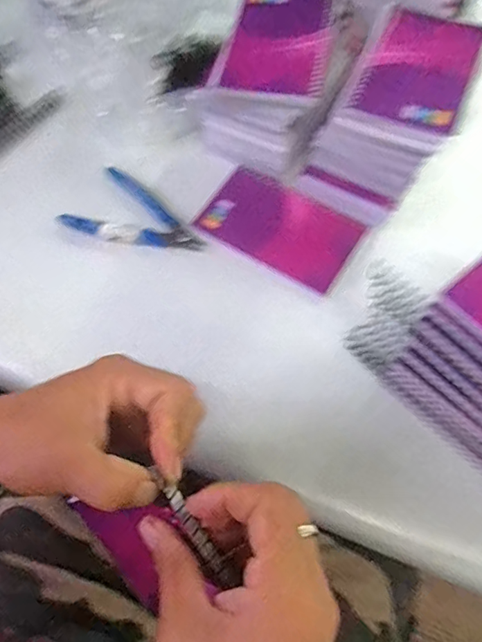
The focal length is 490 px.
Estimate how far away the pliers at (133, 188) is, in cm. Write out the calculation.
Edges: (57, 217), (205, 245)
Physical span parallel to the image plane ≈ 12.8 cm
Span in the image = √((205 - 57)² + (245 - 217)²) = 151 px
Distance = focal length · physical span / span in the image = 490 · 12.8 / 151 = 41.5 cm
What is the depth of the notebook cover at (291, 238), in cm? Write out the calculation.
Edges: (216, 192), (347, 260)
Physical span parallel to the image plane ≈ 12.4 cm
Span in the image = √((347 - 216)² + (260 - 192)²) = 148 px
Distance = focal length · physical span / span in the image = 490 · 12.4 / 148 = 41.1 cm
